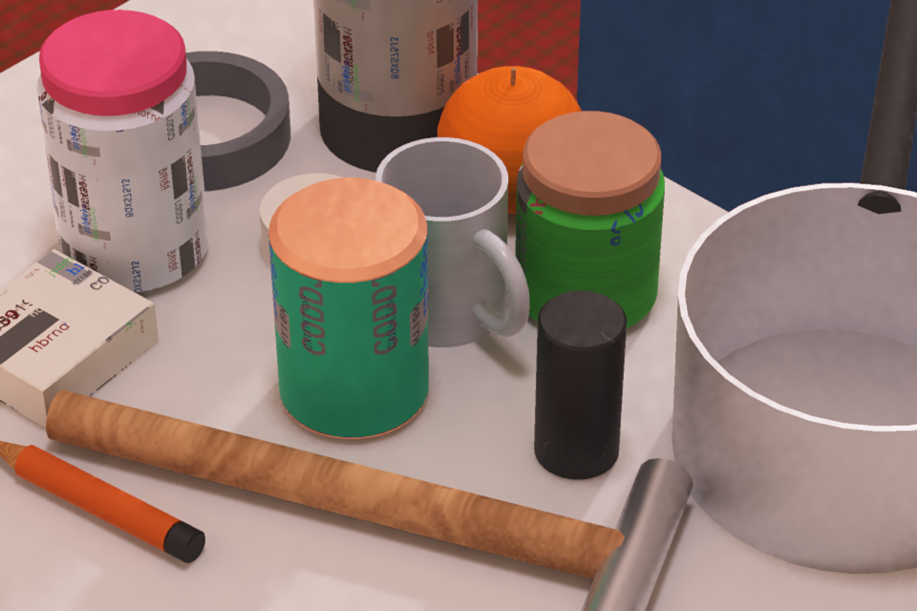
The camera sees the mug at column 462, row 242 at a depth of 1.21 meters.
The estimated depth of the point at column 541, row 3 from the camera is 2.69 meters.
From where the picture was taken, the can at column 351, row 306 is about 1.15 meters away.
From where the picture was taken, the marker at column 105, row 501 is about 1.16 meters away.
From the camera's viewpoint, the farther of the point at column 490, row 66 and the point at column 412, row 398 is the point at column 490, row 66.
